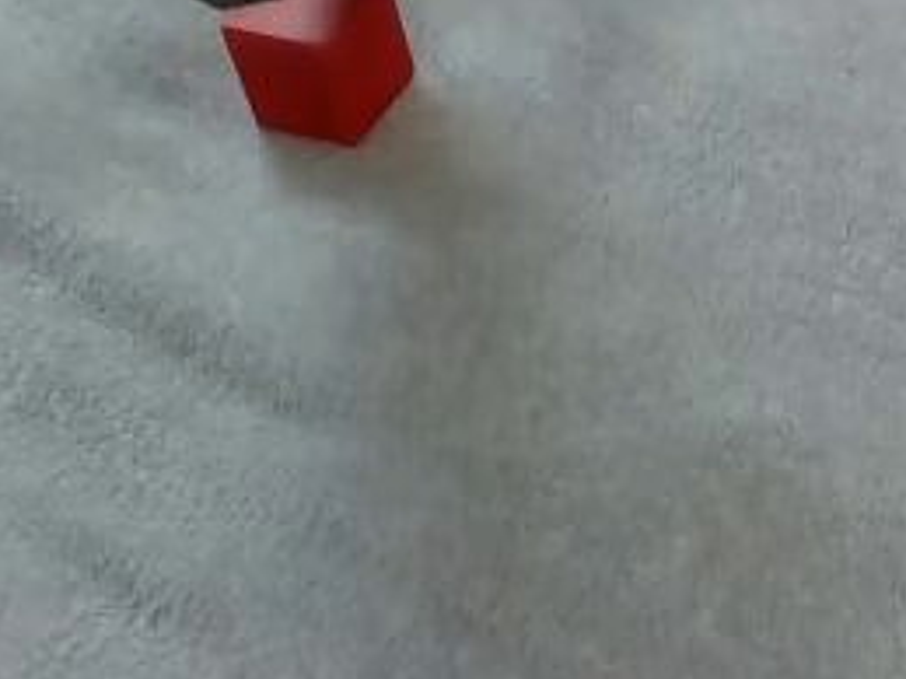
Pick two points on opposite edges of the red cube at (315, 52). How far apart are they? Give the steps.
Physical size: about 5.3 cm
Edges: (241, 82), (401, 19)
Size in pixels = sqrt((401 - 241)^2 + (82 - 19)^2) = 172 px
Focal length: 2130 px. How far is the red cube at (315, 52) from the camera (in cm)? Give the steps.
Distance = focal length * physical size / size in pixels = 2130 * 5.3 / 172 = 65.6 cm
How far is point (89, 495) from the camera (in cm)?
57.4
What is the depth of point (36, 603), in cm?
55.1
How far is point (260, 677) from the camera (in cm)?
52.3
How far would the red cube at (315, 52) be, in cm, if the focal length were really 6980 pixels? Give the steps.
Distance = focal length * physical size / size in pixels = 6980 * 5.3 / 172 = 215.1 cm
